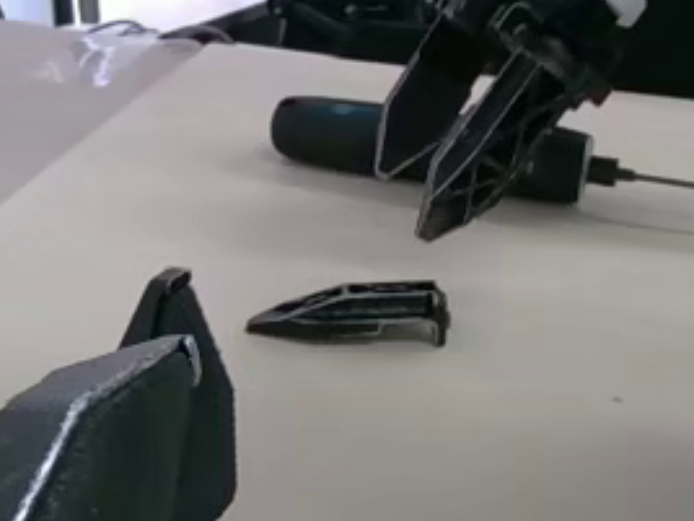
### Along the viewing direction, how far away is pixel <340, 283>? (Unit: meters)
Roughly 0.443 meters.

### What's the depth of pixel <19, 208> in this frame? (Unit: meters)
I'd say 0.509 meters.

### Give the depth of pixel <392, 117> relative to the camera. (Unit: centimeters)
39.3 centimeters.

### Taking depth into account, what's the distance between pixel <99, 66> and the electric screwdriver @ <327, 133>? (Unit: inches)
roughly 9.0 inches

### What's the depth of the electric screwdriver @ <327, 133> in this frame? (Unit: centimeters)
56.0 centimeters or so.

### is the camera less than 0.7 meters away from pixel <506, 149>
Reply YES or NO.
YES

